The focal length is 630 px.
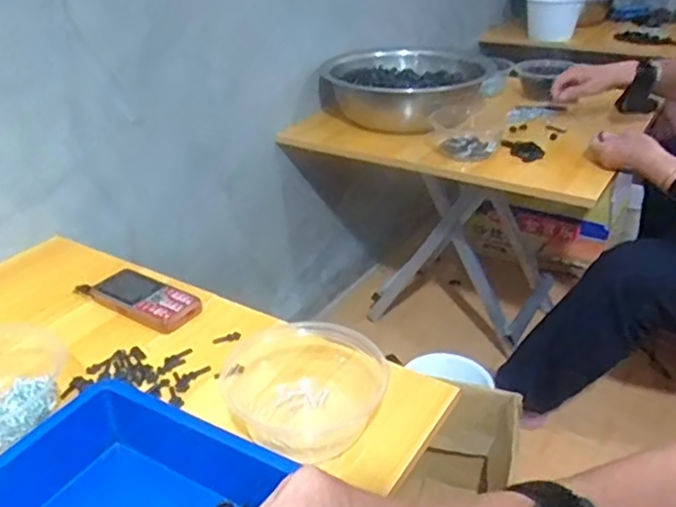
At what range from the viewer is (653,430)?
1.22m

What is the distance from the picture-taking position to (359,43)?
1.47m

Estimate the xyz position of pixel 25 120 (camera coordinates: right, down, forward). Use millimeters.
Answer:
(-395, -169, 786)

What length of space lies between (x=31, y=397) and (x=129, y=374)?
0.293ft

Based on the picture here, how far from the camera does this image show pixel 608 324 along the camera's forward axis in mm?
1015

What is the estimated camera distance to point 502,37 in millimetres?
2054

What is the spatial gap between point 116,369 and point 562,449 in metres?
0.93

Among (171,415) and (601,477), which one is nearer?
(601,477)

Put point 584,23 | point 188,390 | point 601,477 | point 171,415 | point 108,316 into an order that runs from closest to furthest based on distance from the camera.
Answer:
point 601,477 < point 171,415 < point 188,390 < point 108,316 < point 584,23

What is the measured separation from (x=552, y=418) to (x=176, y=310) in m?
0.84

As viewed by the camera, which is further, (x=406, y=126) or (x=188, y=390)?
(x=406, y=126)

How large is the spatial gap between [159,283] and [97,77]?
335mm

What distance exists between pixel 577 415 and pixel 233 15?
3.203 feet

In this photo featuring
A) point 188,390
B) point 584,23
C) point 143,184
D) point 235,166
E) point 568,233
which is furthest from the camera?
point 584,23

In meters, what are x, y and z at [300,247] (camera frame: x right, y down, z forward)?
(-0.086, -0.015, 1.448)

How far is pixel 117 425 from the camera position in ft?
1.68

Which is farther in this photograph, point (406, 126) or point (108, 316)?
point (406, 126)

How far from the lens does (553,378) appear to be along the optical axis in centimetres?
114.6

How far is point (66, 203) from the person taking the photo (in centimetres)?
87.8

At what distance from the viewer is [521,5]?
1965 millimetres

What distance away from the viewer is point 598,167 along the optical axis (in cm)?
105.0

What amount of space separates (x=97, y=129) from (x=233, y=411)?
0.52 meters

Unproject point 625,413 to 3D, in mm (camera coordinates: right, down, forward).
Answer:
(558, 312, 1238)
